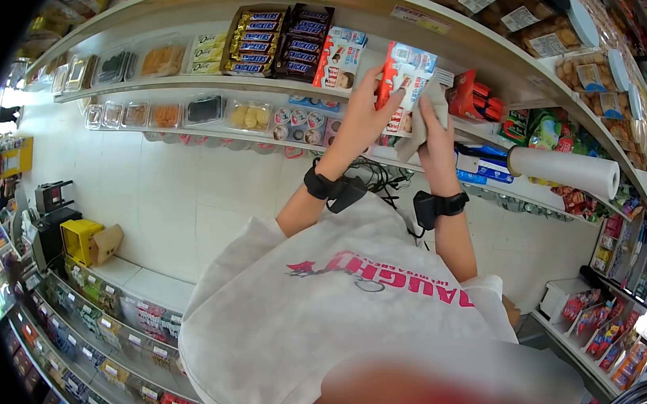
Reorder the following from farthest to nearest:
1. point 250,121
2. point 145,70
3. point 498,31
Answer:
point 250,121 > point 145,70 > point 498,31

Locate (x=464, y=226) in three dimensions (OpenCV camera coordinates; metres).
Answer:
(0.253, 0.044, 0.385)

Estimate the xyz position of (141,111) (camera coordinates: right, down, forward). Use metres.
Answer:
(-0.946, -0.460, 0.921)

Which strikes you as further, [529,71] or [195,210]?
[195,210]

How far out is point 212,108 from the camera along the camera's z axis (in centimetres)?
95.2

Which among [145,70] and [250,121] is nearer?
[145,70]

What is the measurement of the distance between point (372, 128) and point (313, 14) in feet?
1.491

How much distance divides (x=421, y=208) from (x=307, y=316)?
0.897ft

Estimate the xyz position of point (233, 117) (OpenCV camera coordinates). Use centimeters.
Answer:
(-38.6, -35.4, 94.0)

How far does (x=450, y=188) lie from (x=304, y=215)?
0.248 metres

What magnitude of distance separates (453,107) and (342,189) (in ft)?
1.469

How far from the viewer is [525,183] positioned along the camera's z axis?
1.036 m

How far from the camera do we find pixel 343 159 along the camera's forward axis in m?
0.345

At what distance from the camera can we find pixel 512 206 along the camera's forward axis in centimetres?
133.1

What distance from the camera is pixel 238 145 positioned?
1.261 metres

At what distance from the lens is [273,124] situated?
0.911 m

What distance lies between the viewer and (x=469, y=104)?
0.490 m

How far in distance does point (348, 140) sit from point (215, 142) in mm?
1403

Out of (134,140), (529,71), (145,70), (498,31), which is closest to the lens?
(498,31)

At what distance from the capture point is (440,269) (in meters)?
0.347

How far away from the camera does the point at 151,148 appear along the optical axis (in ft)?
4.726

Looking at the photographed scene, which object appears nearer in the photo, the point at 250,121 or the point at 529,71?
the point at 529,71

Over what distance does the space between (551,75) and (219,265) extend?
0.661 meters
